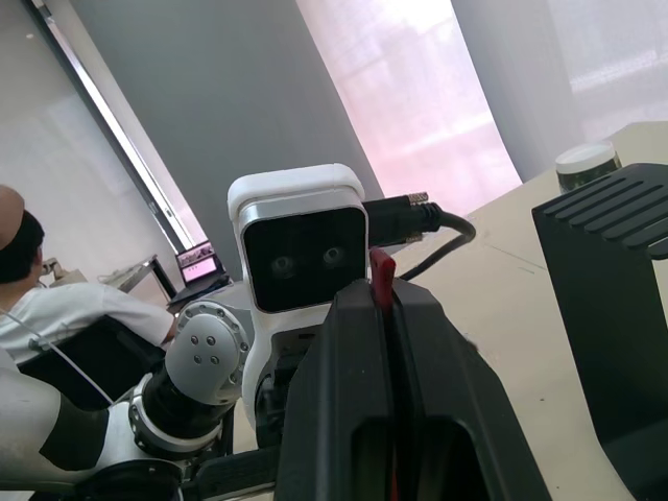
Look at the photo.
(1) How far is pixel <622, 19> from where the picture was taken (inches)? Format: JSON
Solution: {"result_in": 31.4}
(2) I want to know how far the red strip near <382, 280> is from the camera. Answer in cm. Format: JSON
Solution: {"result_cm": 8.2}
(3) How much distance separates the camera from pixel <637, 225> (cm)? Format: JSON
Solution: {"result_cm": 13.8}
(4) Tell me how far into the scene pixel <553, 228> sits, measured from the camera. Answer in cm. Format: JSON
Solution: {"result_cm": 17.5}
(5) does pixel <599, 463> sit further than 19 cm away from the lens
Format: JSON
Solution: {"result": true}
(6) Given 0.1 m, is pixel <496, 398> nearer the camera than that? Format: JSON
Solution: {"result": true}
